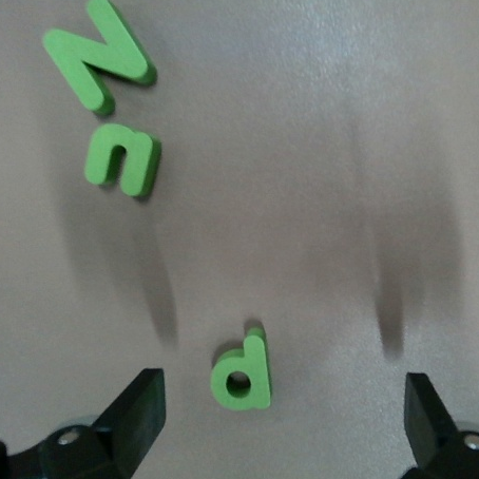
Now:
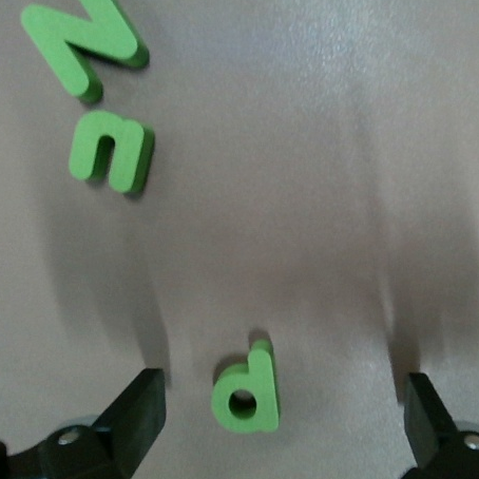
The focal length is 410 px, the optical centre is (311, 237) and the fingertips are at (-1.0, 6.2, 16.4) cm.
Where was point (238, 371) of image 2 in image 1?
[235, 356]
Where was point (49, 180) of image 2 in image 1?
[65, 184]
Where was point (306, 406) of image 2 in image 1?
[295, 386]
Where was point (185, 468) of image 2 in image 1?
[186, 442]
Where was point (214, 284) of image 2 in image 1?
[214, 277]
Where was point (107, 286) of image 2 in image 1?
[117, 279]
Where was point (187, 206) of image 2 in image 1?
[189, 208]
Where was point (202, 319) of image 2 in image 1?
[202, 309]
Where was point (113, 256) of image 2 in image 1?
[123, 253]
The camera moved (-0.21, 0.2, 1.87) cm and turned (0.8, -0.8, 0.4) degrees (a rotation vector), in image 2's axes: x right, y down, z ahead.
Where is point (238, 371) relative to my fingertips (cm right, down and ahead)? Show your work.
Match in image 1: (235, 356)
Lens distortion: small
Corrected for the turn = (235, 356) rotated by (-0.8, 0.8, -0.4) degrees = (241, 362)
Disparity in y = 362 − 371 = -9 px, too small to triangulate
Depth by eye ≈ 14.8 cm
Right of the camera = (x − centre x) × depth ÷ focal length = (238 − 311) × 14.8 ÷ 410 = -2.6 cm
Down from the camera = (y − centre y) × depth ÷ focal length = (371 − 237) × 14.8 ÷ 410 = 4.8 cm
From the fingertips = (right, down, depth) − fingertips = (-2.6, 4.8, 14.8) − (-1.0, 6.2, 16.4) = (-1.6, -1.4, -1.6) cm
Between the fingers? maybe
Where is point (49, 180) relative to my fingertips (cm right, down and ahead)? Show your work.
Match in image 1: (65, 184)
Lens distortion: small
Corrected for the turn = (65, 184) rotated by (-0.8, 0.8, -0.4) degrees = (73, 192)
Disparity in x = 73 − 49 = 24 px
Pixels from centre = 73 − 311 = -238 px
Depth = (focal length × move right − pixels from centre × move ahead) ÷ disparity = (410 × (-0.21) − (-238) × 1.87) ÷ 24 = (-86.1 − (-445.06)) ÷ 24 = 358.96 ÷ 24 = 15.0 cm
Right of the camera = (x − centre x) × depth ÷ focal length = (49 − 311) × 15.0 ÷ 410 = -9.6 cm
Down from the camera = (y − centre y) × depth ÷ focal length = (180 − 237) × 15.0 ÷ 410 = -2.1 cm
From the fingertips = (right, down, depth) − fingertips = (-9.6, -2.1, 15.0) − (-1.0, 6.2, 16.4) = (-8.6, -8.3, -1.4) cm
Between the fingers? no
